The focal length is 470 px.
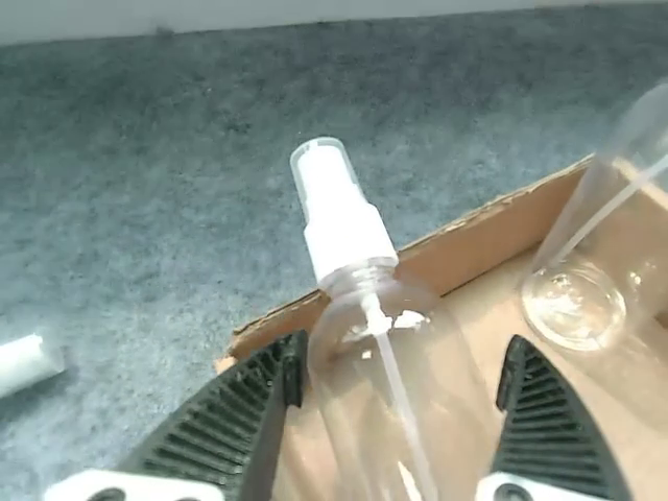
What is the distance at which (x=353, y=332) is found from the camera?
109 millimetres

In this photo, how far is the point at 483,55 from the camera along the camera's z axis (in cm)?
27.0

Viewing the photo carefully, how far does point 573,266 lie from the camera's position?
184 mm

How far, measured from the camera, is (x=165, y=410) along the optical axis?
16.0 cm

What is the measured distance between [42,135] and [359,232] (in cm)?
19.7

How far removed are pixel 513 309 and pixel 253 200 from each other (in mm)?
119

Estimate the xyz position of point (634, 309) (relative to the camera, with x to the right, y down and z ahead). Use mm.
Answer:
(108, 22, 177)

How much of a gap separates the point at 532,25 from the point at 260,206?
208 millimetres

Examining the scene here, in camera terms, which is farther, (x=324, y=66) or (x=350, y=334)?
(x=324, y=66)

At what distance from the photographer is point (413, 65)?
26.4cm

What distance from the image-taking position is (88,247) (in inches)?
7.75

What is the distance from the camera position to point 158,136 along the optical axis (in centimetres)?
23.3

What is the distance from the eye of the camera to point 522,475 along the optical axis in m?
0.078

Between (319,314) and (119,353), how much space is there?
81 millimetres

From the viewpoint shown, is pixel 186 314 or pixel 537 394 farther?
pixel 186 314

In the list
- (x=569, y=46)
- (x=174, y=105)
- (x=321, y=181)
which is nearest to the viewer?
(x=321, y=181)

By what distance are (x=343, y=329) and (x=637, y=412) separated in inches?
4.54

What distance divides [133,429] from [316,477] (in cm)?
6.3

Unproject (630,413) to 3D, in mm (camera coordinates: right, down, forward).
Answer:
(96, 55, 158)

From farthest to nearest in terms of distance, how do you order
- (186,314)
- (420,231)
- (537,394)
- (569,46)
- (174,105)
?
(569,46) → (174,105) → (420,231) → (186,314) → (537,394)

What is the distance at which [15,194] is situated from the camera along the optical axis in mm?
212

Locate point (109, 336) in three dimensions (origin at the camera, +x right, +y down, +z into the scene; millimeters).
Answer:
(-88, 32, 175)
